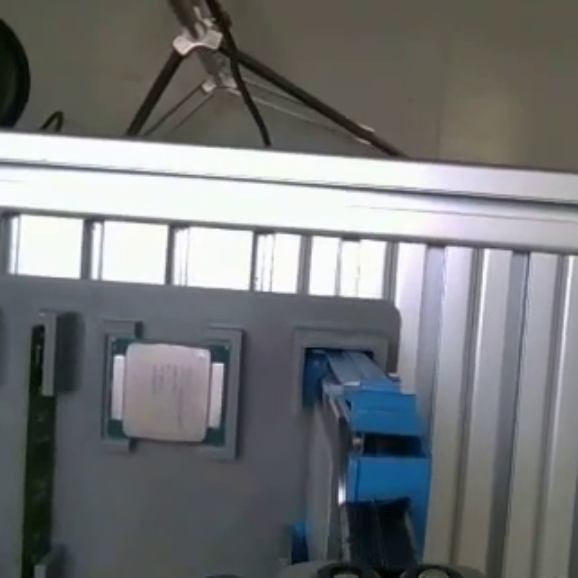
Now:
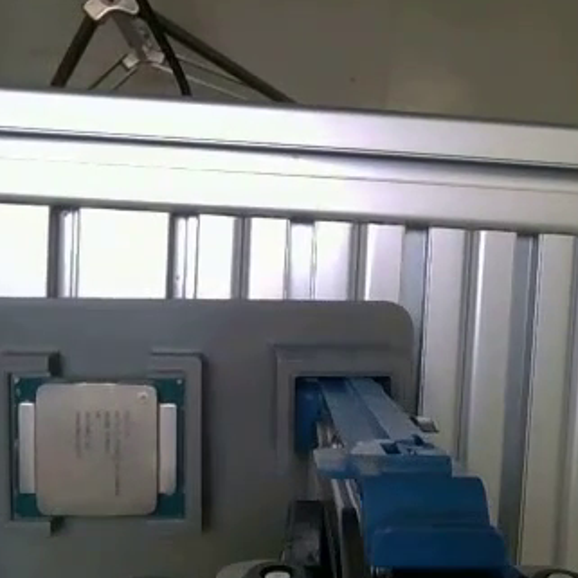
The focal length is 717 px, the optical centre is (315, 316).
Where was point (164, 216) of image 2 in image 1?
[249, 234]
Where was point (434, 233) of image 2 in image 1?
[450, 250]
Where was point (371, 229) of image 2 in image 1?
[401, 246]
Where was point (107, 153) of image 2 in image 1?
[209, 187]
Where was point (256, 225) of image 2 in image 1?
[316, 242]
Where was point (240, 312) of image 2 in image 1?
[301, 305]
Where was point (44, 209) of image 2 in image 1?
[164, 227]
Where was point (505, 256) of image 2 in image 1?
[503, 269]
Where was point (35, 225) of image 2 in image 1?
[157, 238]
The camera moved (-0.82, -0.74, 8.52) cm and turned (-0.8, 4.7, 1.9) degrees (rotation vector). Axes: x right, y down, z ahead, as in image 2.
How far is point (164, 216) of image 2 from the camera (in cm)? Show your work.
Match in image 1: (249, 234)
Lens distortion: small
Corrected for the turn = (249, 234) rotated by (0.8, -4.7, -1.9) degrees = (186, 226)
Shift in x = 186 - 164 = 22 px
Pixels from centre = 186 - 315 = -129 px
Depth = (focal length * move right - pixels from centre * move ahead) / shift = (717 * (-0.82) - (-129) * 8.52) / 22 = (-587.94 - (-1099.08)) / 22 = 511.14 / 22 = 23.2 cm
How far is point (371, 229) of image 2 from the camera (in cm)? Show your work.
Match in image 1: (401, 246)
Lens distortion: small
Corrected for the turn = (401, 246) rotated by (0.8, -4.7, -1.9) degrees = (339, 235)
Shift in x = 339 - 371 = -32 px
Pixels from centre = 339 - 315 = 24 px
Depth = (focal length * move right - pixels from centre * move ahead) / shift = (717 * (-0.82) - 24 * 8.52) / (-32) = (-587.94 - 204.48) / (-32) = -792.42 / (-32) = 24.8 cm
